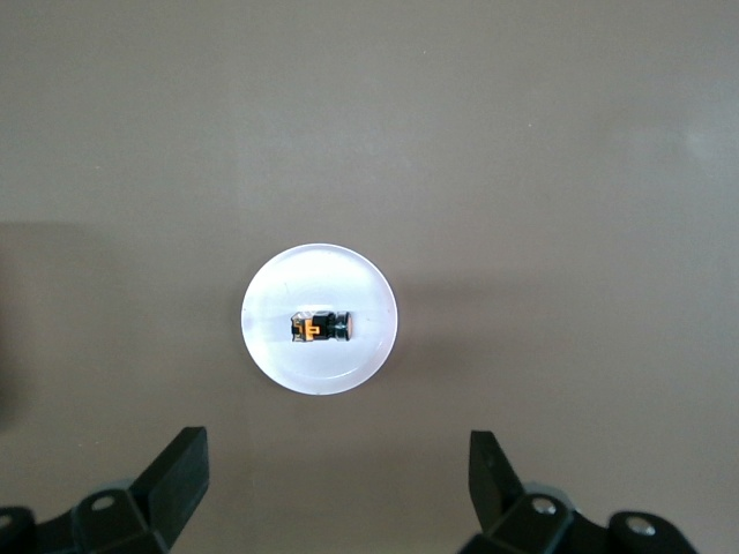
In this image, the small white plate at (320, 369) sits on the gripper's left.
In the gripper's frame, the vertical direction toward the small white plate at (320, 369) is down.
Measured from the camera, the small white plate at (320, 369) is 0.555 m away.
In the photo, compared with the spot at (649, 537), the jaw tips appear higher.
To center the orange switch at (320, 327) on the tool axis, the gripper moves 0.045 m left and 0.035 m down.
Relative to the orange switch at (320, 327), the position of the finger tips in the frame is lower.
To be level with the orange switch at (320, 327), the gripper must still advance 0.345 m.
